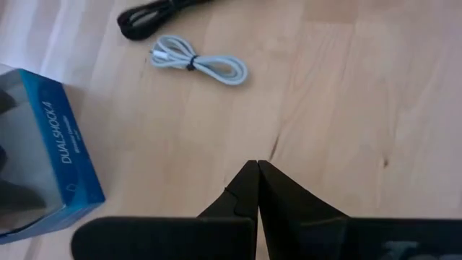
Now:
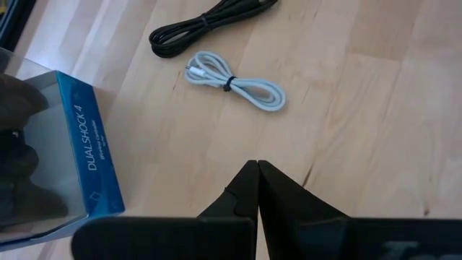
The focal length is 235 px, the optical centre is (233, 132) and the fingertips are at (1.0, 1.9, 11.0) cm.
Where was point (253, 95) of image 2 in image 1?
[217, 72]
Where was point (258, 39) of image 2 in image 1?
[219, 17]
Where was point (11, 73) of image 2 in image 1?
out of view
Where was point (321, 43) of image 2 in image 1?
[279, 15]
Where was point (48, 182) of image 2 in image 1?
[21, 178]
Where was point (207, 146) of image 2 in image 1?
[179, 128]
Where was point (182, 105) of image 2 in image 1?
[152, 90]
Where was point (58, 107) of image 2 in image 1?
[26, 105]
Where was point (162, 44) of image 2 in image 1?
[132, 26]
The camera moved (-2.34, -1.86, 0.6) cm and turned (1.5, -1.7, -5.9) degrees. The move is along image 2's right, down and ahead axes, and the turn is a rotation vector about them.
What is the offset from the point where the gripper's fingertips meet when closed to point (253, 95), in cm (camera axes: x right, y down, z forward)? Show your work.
Match in image 1: (217, 72)
Lens distortion: small
With the camera's turn undone = (217, 72) rotated by (-1.5, 1.7, 5.9) degrees = (230, 78)
Shift in x = 230 − 253 = -23 px
Pixels from centre = 230 − 233 = -3 px
Depth = (focal length × move right − pixels from centre × move ahead) ÷ shift = (235 × (-2.34) − (-3) × 0.6) ÷ (-23) = (-549.9 − (-1.8)) ÷ (-23) = -548.1 ÷ (-23) = 23.8 cm
Right of the camera = (x − centre x) × depth ÷ focal length = (253 − 233) × 23.8 ÷ 235 = 2.0 cm
Down from the camera = (y − centre y) × depth ÷ focal length = (95 − 132) × 23.8 ÷ 235 = -3.7 cm
Offset = (right, down, depth) − fingertips = (2.0, -3.7, 23.8) − (1.0, 1.9, 11.0) = (1.0, -5.6, 12.8) cm
If I closed now, would that point be between the fingertips? no
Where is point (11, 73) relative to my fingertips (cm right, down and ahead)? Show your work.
Match in image 1: out of view, so can't triangulate
Estimated depth ≈ 22.8 cm
Right of the camera ≈ -21.8 cm
Down from the camera ≈ -5.8 cm
Offset = (right, down, depth) − fingertips = (-21.8, -5.8, 22.8) − (1.0, 1.9, 11.0) = (-22.8, -7.7, 11.8) cm
If I closed now, would that point be between the fingertips? no
